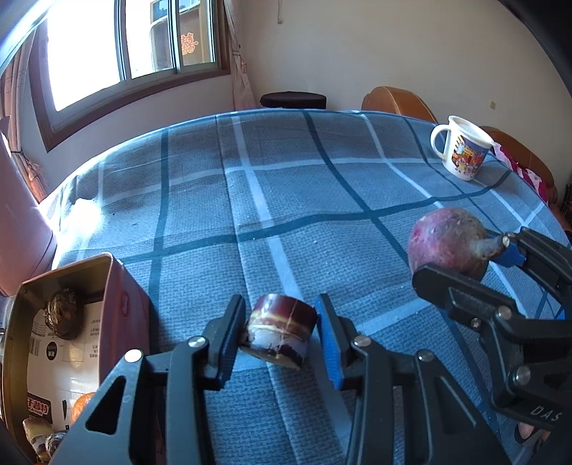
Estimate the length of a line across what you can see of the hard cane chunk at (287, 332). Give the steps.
Physical span ~ 3.0 cm
Edges: (249, 318), (309, 341)
Span in pixels = sqrt((309 - 249)**2 + (341 - 318)**2) = 64 px
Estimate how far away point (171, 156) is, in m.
0.24
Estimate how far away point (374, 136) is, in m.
0.29
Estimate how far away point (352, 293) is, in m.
0.14
